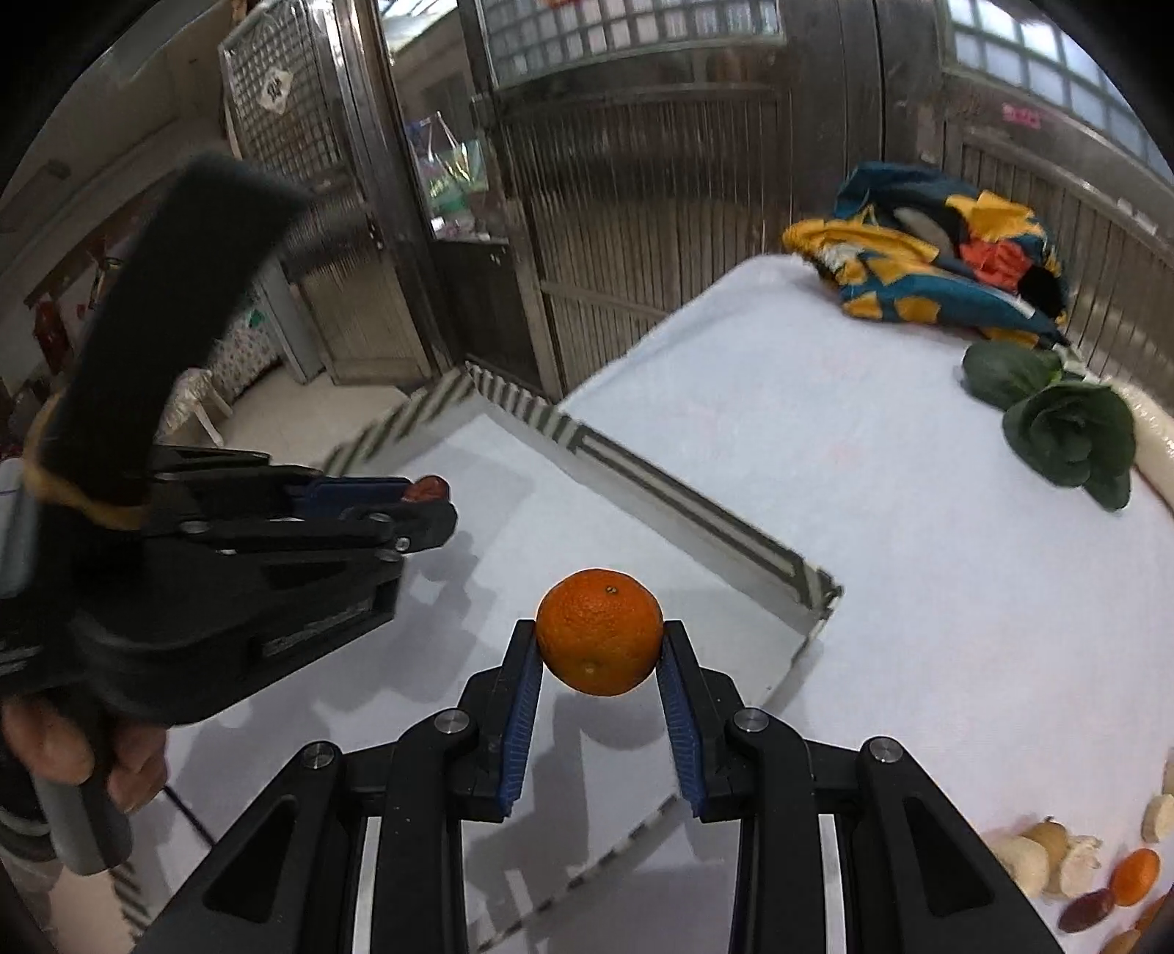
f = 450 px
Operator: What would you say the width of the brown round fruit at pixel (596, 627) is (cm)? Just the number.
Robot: 3.3
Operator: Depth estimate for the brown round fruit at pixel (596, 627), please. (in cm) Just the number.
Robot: 10.7
